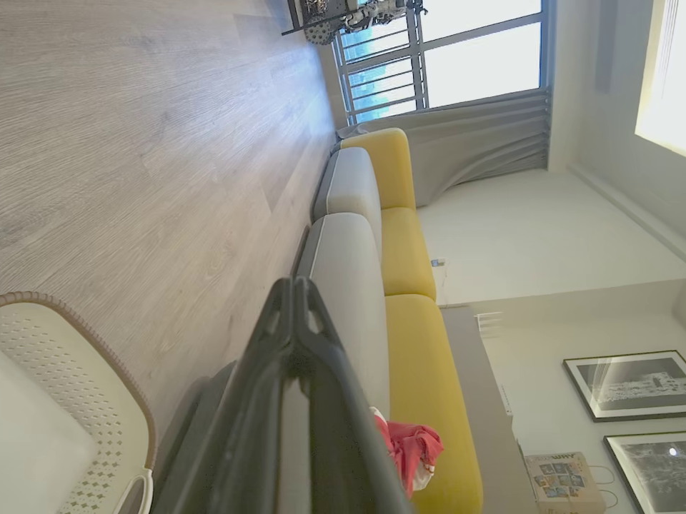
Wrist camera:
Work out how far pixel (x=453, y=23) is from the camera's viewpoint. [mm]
Estimated at 3343 millimetres.
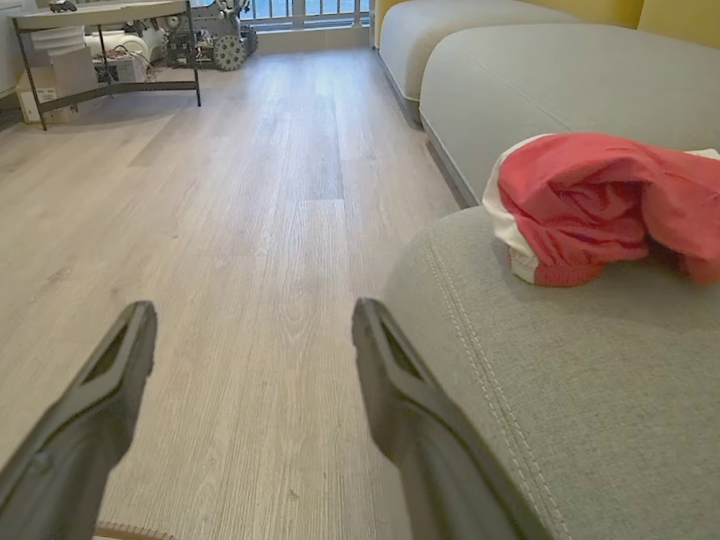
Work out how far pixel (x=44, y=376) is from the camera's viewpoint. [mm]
Estimated at 765 millimetres.
